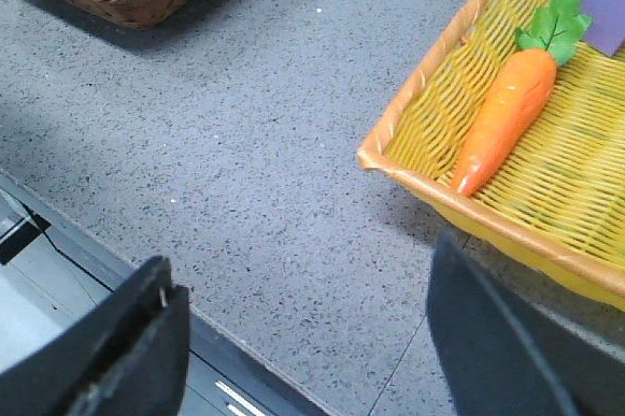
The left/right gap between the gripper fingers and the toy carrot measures 5.8 inches to the right.
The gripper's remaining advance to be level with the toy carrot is 9.9 inches.
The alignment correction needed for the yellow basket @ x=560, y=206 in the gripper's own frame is 6.5 inches to the right and 3.4 inches down.
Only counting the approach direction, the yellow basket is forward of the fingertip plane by 8.2 inches.
